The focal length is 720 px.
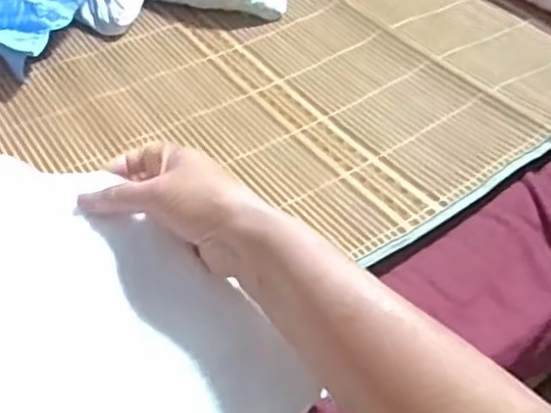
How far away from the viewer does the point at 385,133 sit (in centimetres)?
66.0

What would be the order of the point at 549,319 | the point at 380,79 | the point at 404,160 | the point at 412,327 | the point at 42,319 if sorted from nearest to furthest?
the point at 412,327
the point at 42,319
the point at 549,319
the point at 404,160
the point at 380,79

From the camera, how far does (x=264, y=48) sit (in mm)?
749

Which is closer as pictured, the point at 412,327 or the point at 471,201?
the point at 412,327

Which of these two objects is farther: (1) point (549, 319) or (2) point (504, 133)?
(2) point (504, 133)

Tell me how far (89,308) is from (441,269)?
27.2 cm

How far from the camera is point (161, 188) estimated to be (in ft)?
1.492

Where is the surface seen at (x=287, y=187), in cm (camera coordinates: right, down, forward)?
(0.9, -1.7, 60.9)

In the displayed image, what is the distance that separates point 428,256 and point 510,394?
0.671ft

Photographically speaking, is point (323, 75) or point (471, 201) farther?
point (323, 75)

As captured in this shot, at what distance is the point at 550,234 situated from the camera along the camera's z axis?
1.960 ft

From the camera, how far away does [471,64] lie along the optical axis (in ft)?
2.386

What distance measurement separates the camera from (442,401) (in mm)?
379

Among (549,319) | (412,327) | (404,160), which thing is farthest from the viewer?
(404,160)

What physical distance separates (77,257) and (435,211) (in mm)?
285

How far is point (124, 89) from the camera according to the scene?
0.686m

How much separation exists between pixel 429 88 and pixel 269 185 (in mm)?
201

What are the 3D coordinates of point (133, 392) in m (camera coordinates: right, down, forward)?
(-0.088, 0.113, 0.443)

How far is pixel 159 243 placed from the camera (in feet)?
1.567

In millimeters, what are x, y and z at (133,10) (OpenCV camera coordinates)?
(-153, -211, 748)

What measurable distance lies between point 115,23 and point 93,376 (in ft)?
1.376

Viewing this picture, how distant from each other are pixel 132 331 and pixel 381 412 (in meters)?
0.162

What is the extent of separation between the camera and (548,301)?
566mm
